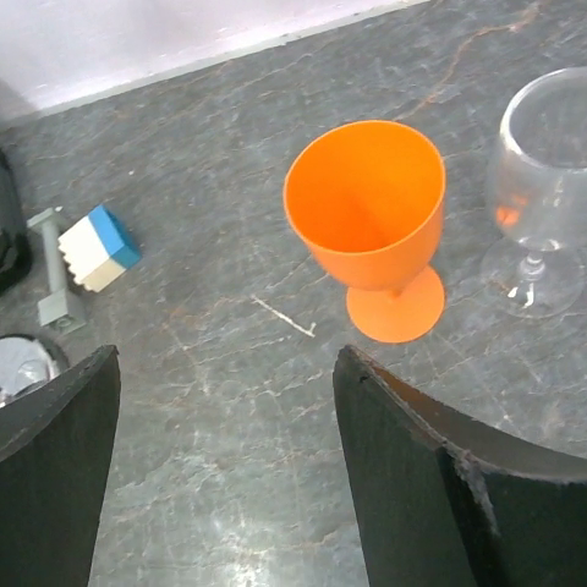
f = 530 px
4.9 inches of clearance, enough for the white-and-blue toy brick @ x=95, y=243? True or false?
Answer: True
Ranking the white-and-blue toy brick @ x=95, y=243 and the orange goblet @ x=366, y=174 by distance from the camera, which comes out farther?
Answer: The white-and-blue toy brick
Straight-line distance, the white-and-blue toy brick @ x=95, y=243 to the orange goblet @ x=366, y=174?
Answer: Roughly 29.3 centimeters
